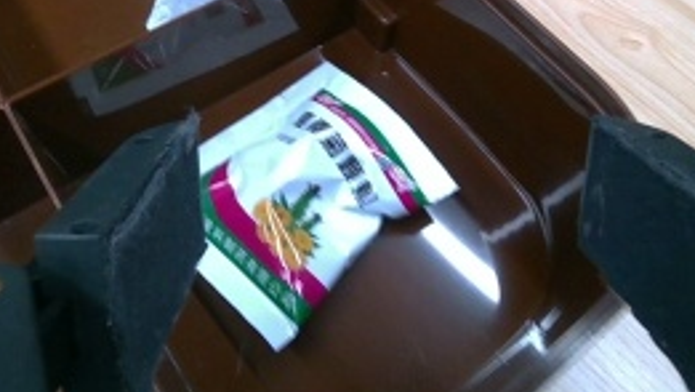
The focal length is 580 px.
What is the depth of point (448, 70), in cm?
19.9
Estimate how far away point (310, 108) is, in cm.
19.5
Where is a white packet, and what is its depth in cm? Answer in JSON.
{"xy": [320, 166], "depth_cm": 17.9}
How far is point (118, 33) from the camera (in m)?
0.219
